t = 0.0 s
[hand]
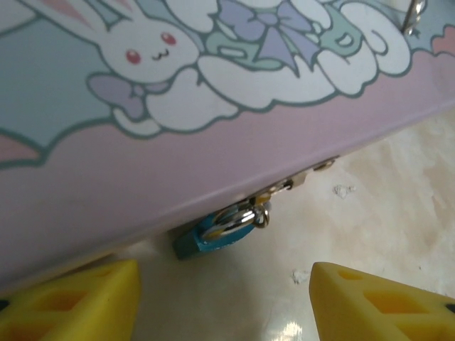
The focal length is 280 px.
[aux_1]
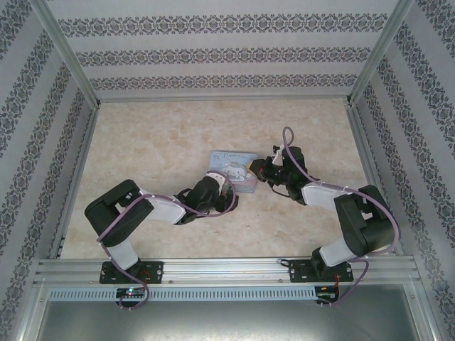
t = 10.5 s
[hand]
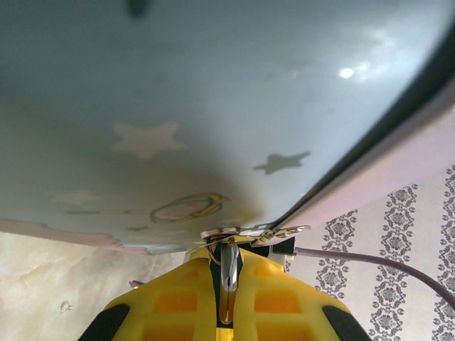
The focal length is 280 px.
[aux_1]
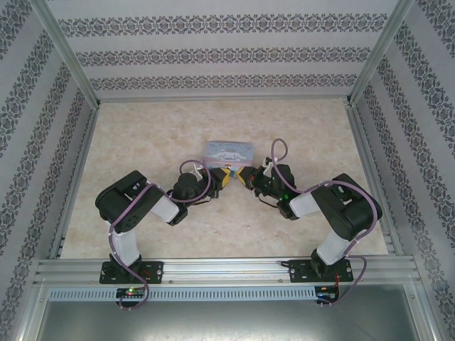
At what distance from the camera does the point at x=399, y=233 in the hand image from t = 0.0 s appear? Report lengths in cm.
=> 15.2 cm.
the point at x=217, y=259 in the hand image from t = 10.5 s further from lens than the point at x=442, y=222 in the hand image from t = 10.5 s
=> No.
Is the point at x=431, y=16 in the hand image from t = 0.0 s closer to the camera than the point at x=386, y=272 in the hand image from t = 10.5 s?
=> Yes.
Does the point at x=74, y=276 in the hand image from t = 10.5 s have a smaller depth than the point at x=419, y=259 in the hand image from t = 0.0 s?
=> No.
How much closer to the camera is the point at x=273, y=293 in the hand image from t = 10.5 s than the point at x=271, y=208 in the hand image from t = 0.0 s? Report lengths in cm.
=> 5.4 cm.
